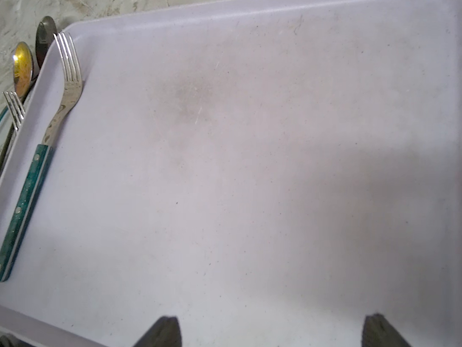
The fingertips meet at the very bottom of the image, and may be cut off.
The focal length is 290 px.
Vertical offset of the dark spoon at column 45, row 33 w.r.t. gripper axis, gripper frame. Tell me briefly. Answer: Should be 7.1 cm up.
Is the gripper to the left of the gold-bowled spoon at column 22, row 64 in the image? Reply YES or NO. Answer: NO
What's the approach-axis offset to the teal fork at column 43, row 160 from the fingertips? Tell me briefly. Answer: 17.4 cm along the approach axis.
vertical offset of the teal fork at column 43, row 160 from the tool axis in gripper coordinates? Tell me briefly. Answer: You'd move 2.4 cm down.
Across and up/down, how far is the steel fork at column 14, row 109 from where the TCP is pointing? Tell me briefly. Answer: That's 28.1 cm left and 0.3 cm up.
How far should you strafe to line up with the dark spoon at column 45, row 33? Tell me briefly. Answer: Estimate: 24.6 cm left.
